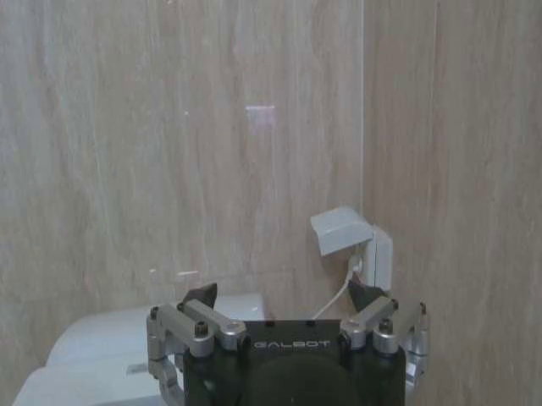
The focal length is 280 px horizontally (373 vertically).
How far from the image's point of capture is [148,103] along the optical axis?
24.08 inches

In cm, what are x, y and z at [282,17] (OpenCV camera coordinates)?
(2.2, -32.1, 61.3)

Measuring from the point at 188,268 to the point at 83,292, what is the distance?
256 mm

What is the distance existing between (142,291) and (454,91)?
70.8cm

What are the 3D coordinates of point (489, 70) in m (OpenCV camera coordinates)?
(0.269, -0.126, 0.333)

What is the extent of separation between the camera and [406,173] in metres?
0.504

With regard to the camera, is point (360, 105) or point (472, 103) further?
point (360, 105)

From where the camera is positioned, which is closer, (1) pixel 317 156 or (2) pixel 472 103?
(2) pixel 472 103

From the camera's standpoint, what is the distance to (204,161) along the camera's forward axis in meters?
0.642

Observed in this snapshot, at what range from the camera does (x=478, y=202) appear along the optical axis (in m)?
0.355

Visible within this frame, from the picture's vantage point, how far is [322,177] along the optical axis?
67.5cm

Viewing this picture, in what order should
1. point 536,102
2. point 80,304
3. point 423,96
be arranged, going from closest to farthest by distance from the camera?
point 536,102 → point 423,96 → point 80,304

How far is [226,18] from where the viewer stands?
1.975 feet

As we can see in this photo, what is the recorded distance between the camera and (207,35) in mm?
603

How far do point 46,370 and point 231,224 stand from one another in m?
0.395

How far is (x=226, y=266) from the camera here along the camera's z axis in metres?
0.686

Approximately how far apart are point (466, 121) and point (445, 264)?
0.162 meters

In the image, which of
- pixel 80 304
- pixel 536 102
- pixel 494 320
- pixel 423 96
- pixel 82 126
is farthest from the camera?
pixel 80 304

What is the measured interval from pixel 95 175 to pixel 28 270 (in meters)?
0.239

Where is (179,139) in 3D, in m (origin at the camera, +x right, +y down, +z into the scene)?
(-0.213, -0.117, 0.629)

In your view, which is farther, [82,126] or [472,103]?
[82,126]

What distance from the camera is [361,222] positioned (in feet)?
1.829

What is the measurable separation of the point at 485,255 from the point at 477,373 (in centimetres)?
12.8
